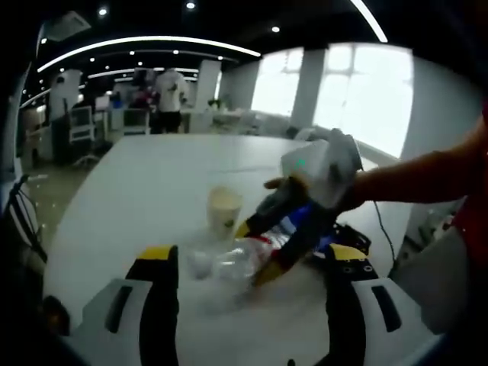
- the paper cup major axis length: 3 inches
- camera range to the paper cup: 11 inches
